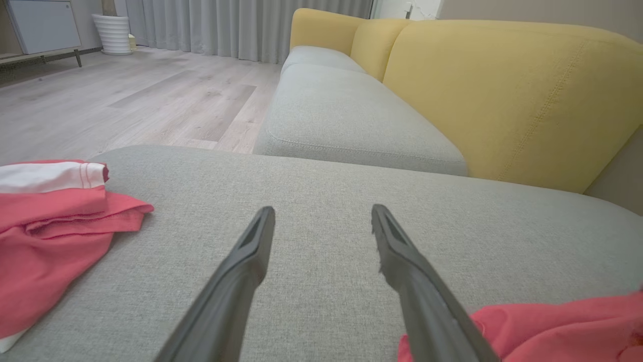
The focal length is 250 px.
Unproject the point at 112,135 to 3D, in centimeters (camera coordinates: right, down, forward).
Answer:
(-97.9, -26.5, 111.7)

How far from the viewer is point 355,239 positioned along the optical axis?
0.858ft

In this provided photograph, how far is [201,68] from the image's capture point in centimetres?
251.8

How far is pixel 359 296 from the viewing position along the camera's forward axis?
0.209 m

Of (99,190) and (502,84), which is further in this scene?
(502,84)

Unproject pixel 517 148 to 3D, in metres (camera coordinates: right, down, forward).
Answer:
(0.471, -0.104, 0.574)

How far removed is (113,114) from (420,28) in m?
1.642

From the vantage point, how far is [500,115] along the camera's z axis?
1.988 ft

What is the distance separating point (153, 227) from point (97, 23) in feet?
11.366

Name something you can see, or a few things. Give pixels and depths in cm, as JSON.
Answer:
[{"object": "grey sofa seat", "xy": [351, 116], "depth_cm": 67.6}, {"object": "yellow backrest", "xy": [502, 90], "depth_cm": 60.8}]

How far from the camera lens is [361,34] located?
2.155m

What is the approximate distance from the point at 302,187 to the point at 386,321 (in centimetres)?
19.5

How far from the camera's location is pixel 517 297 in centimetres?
22.9

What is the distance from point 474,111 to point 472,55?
0.194m

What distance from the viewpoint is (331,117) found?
2.143 ft

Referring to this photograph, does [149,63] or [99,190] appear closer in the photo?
[99,190]

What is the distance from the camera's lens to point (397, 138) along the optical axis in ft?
2.066

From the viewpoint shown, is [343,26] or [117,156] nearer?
[117,156]
